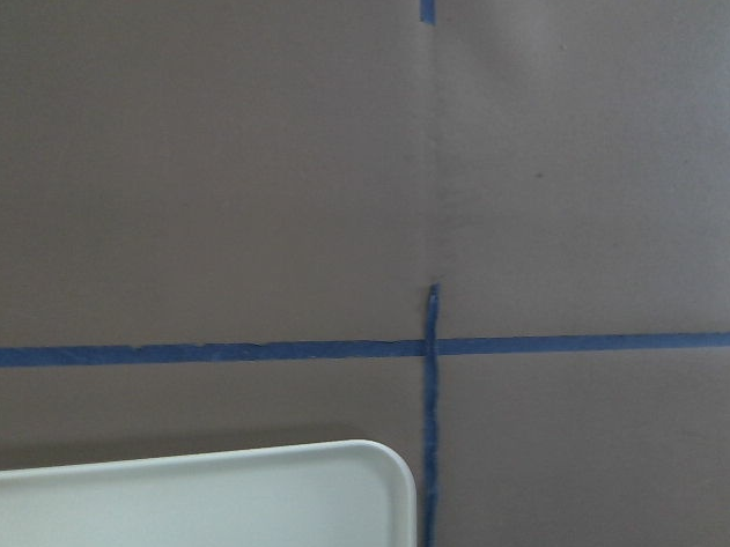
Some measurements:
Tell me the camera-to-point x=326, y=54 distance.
The distance between the lens and point x=326, y=54 is 32.6 centimetres.

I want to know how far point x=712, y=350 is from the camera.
Relative to the camera, point x=712, y=350 sits at a depth of 37.9 centimetres.

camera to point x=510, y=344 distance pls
Point x=510, y=344 lies at roughly 33.9 centimetres from the camera.

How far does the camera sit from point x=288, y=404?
Point x=288, y=404 is at a depth of 30.0 centimetres.

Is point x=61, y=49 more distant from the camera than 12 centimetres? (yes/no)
yes

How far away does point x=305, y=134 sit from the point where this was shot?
Seen from the camera, point x=305, y=134 lies at a depth of 31.8 centimetres.

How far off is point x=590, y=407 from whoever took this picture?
Along the camera's viewing axis, point x=590, y=407 is 34.9 centimetres out.

